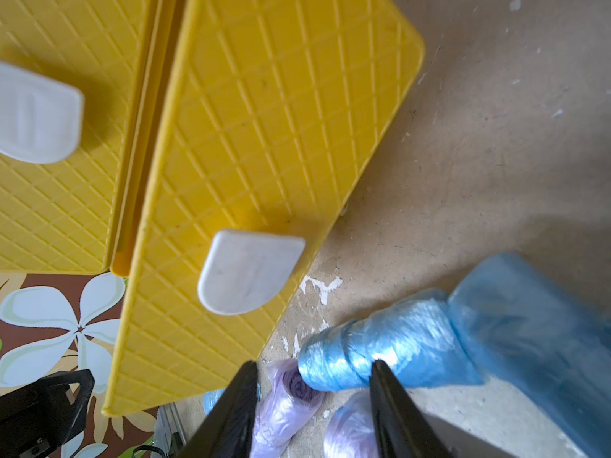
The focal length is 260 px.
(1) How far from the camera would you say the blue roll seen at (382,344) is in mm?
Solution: Around 135 mm
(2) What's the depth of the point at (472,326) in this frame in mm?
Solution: Around 101 mm
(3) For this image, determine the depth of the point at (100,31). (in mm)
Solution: Around 113 mm
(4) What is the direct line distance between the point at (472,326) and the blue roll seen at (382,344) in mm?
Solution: Around 48 mm
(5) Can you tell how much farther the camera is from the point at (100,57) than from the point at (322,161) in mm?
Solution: Around 25 mm
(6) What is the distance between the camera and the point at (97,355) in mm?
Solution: Around 611 mm
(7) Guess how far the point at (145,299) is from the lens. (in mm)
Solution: Around 93 mm
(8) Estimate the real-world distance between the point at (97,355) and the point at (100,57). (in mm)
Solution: Around 720 mm
